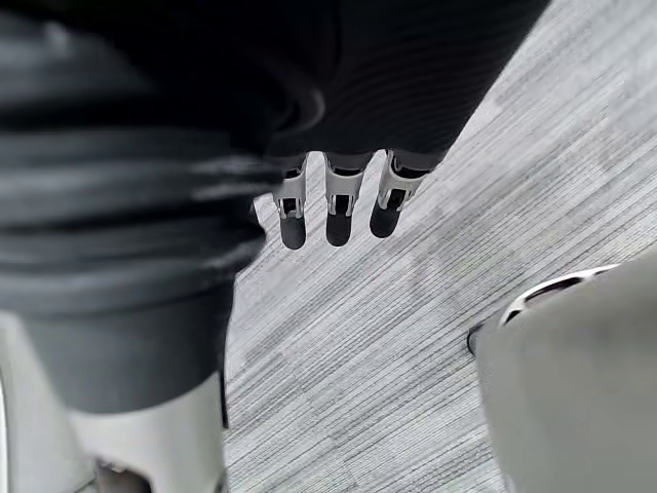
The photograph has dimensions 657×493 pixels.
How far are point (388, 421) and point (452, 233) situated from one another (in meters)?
0.36

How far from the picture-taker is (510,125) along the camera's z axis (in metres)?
0.49

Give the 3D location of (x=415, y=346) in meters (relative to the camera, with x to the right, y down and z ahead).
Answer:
(0.171, 0.156, 0.553)

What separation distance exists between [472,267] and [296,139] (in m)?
0.52

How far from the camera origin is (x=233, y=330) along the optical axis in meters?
0.74

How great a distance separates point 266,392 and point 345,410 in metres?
0.19

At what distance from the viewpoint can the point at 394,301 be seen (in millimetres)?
571

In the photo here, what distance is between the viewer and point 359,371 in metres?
0.60

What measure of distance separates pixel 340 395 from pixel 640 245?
0.53 meters

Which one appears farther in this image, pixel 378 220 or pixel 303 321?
pixel 303 321

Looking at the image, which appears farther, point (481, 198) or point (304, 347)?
point (304, 347)

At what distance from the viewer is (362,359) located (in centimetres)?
59.6

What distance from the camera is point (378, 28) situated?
1.62 inches

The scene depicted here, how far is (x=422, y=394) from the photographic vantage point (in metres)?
0.55

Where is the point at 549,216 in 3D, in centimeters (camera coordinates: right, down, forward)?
(34.7, -6.5, 46.5)

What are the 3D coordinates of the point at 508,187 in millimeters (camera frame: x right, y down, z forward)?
(300, -114, 490)

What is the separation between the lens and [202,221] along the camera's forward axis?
0.146 ft

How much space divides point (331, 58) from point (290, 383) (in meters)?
0.69

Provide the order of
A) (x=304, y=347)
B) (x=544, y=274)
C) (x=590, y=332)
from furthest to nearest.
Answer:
(x=304, y=347) > (x=544, y=274) > (x=590, y=332)

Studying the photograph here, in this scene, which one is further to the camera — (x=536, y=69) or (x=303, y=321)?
(x=303, y=321)

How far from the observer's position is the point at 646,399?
5.75 inches

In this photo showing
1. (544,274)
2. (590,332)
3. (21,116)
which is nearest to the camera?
(21,116)

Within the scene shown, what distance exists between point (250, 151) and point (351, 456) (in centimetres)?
68.8
